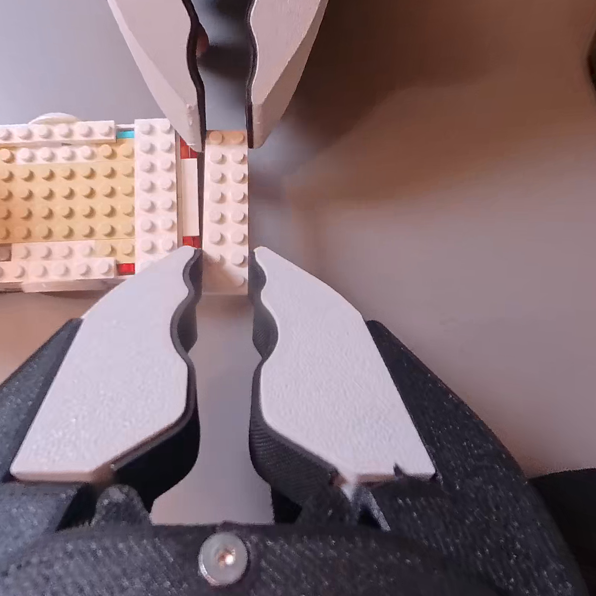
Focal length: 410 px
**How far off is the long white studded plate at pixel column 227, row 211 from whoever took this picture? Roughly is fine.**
That's 14 centimetres.

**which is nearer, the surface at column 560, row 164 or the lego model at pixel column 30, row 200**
The lego model at pixel column 30, row 200.

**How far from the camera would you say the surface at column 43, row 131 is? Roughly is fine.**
Estimated at 14 centimetres.

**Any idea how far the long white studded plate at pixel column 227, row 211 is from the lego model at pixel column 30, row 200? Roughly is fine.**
Around 8 centimetres.

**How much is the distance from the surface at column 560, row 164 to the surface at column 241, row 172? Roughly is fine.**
Close to 15 centimetres.

